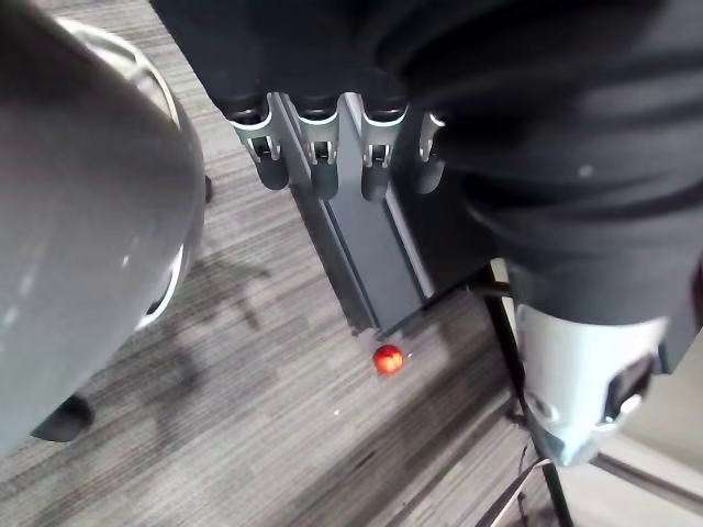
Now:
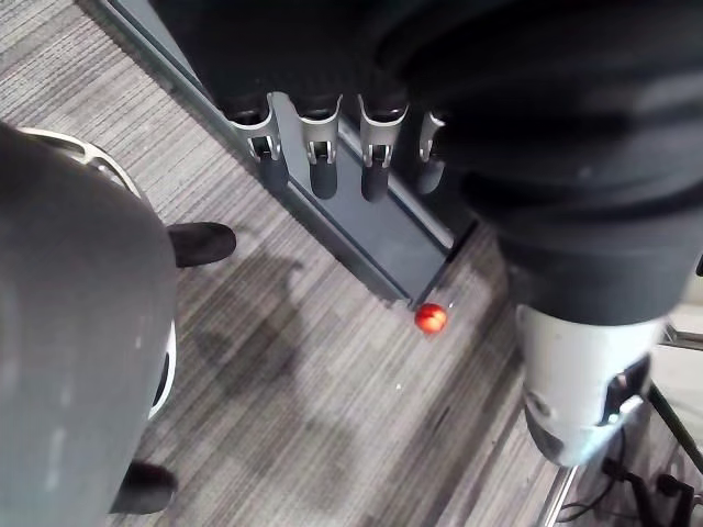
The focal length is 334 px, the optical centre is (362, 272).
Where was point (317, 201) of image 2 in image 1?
[331, 209]
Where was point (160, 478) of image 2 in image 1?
[78, 410]
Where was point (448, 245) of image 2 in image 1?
[427, 294]
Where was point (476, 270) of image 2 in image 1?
[442, 333]
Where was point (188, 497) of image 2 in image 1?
[95, 443]
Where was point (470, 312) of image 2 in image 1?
[424, 368]
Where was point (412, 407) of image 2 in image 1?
[341, 438]
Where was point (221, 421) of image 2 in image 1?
[160, 379]
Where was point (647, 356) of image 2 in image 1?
on the gripper
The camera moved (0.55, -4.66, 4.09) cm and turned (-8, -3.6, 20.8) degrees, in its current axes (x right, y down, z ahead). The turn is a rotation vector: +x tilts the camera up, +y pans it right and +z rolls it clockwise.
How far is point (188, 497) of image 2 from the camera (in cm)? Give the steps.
In image 1: (95, 443)
Lens distortion: small
With the camera's turn undone = (95, 443) rotated by (8, 3.6, -20.8) degrees = (205, 452)
Parallax in y = 452 − 497 = -45 px
Pixels from centre = 452 − 272 = 180 px
Depth = (focal length × move down − pixels from centre × move ahead) / parallax = (334 × (-4.66) − 180 × 4.09) / (-45) = (-1556.44 − 736.2) / (-45) = -2292.64 / (-45) = 50.9 cm
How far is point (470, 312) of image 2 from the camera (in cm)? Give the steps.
In image 1: (424, 368)
Lens distortion: small
With the camera's turn undone = (424, 368) rotated by (8, 3.6, -20.8) degrees = (465, 290)
Parallax in y = 290 − 312 = -22 px
Pixels from centre = 290 − 272 = 18 px
Depth = (focal length × move down − pixels from centre × move ahead) / parallax = (334 × (-4.66) − 18 × 4.09) / (-22) = (-1556.44 − 73.62) / (-22) = -1630.06 / (-22) = 74.1 cm
